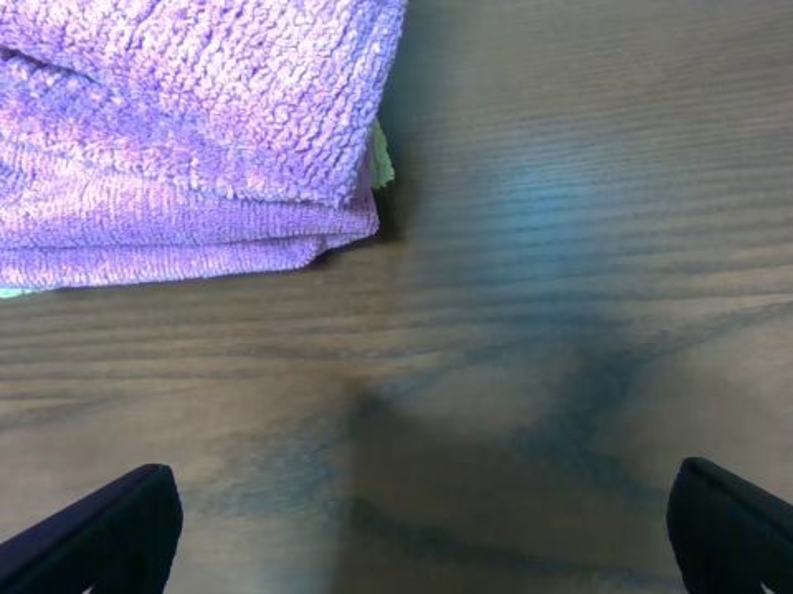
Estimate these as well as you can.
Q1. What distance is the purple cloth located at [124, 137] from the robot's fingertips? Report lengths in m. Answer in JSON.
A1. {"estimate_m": 0.119}

